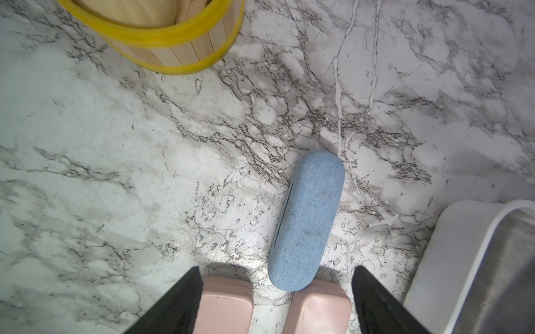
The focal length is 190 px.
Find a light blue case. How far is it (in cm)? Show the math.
Pixel: (316, 184)
Edges: (284, 290), (327, 152)
Apparent size = sqrt((327 - 284)^2 + (290 - 152)^2) = 145 px
Physical size ≈ 15.3 cm
Depth = focal length * physical size / apparent size = 190 * 15.3 / 145 = 20.0 cm
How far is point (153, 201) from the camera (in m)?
0.213
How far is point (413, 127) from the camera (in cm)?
25.6
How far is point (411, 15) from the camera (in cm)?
24.5
